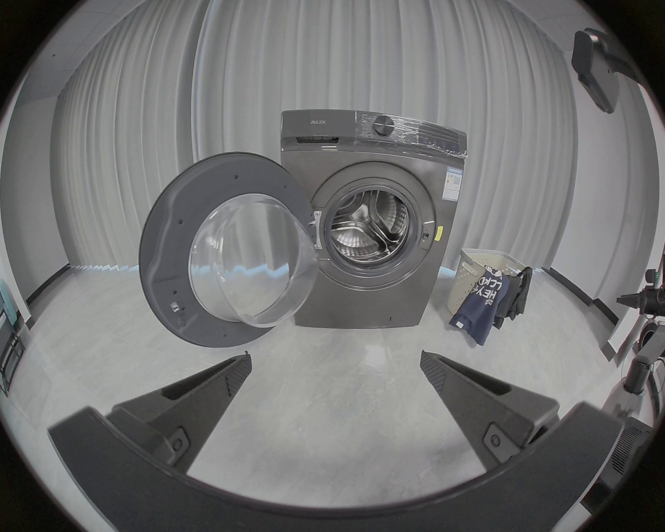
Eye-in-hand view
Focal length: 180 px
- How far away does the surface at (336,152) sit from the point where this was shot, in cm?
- 47.0 cm
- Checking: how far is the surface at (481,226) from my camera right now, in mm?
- 1147 mm
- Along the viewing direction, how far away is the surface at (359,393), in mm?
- 549 mm
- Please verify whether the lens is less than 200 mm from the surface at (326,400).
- No
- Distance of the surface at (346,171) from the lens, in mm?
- 504 mm
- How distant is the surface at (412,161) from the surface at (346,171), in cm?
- 20.7 cm
